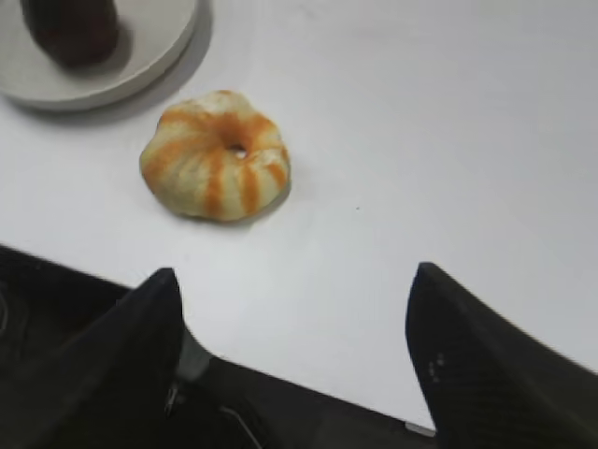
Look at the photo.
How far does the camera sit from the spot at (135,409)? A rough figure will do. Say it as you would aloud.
nine centimetres
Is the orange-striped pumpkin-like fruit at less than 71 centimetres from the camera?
yes
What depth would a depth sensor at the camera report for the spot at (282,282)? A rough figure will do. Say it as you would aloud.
thirty-two centimetres
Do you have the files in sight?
no
